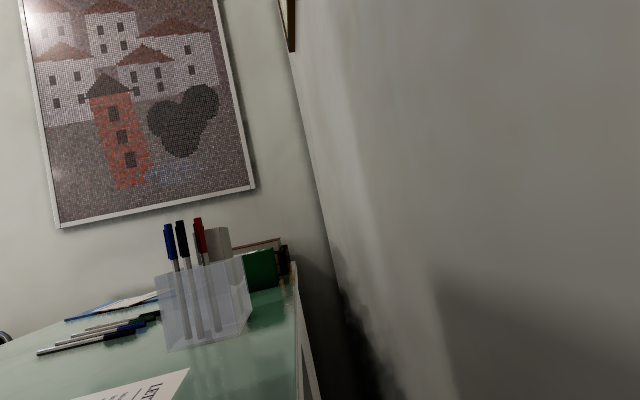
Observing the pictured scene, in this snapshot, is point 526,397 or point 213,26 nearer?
point 526,397

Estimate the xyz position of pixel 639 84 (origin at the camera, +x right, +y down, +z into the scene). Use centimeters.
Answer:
(9.1, -3.3, 10.1)

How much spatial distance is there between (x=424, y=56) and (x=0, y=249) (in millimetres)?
1449

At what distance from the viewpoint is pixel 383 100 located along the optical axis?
0.326 meters

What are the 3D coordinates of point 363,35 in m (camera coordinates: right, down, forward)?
(0.042, -0.160, 0.345)

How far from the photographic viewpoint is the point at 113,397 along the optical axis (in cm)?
29.3

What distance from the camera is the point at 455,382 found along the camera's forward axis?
0.295m

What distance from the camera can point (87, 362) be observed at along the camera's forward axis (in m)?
0.428

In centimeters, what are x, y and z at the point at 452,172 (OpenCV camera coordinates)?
(8.3, -1.7, 22.3)

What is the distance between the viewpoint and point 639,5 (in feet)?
0.316

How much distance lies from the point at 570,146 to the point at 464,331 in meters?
0.171

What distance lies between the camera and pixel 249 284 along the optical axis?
69.6cm

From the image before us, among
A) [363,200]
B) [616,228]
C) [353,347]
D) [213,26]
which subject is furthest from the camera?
[213,26]

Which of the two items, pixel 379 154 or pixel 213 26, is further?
pixel 213 26

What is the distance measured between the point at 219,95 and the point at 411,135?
1073 mm

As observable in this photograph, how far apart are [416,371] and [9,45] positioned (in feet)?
5.162

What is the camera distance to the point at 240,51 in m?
1.250

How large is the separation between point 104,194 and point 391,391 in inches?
41.64

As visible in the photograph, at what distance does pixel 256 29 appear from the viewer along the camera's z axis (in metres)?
1.260

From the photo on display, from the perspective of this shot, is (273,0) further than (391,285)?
Yes

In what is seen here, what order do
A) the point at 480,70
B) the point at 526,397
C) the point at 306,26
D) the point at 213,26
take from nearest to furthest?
the point at 480,70 → the point at 526,397 → the point at 306,26 → the point at 213,26

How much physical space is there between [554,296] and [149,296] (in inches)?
39.51

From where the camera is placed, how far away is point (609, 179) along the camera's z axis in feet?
0.381
